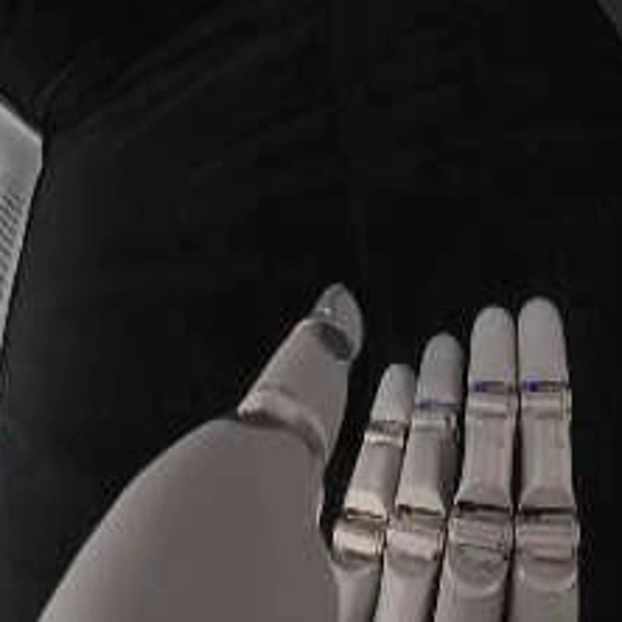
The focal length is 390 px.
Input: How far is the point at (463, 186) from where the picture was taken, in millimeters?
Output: 654 mm
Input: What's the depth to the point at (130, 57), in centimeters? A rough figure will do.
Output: 133 cm
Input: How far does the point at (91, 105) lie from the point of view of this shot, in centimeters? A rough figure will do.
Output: 143 cm
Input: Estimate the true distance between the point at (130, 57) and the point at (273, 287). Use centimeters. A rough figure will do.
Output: 115 cm
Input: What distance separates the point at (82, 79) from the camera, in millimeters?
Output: 1341 mm
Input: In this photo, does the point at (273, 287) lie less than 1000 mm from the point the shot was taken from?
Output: Yep
